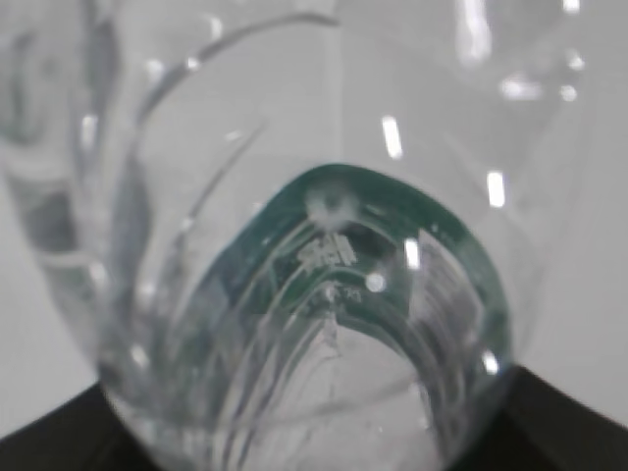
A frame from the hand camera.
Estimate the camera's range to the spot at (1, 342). 35 cm.
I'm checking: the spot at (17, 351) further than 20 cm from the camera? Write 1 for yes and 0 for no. 1
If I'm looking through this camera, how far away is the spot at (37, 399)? 36 cm.
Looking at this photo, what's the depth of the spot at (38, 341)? 36 cm.
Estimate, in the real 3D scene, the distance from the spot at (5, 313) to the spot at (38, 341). 3 cm.
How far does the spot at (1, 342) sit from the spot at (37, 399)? 5 cm.
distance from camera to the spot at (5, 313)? 35 cm.
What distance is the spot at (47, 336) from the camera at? 36 cm.
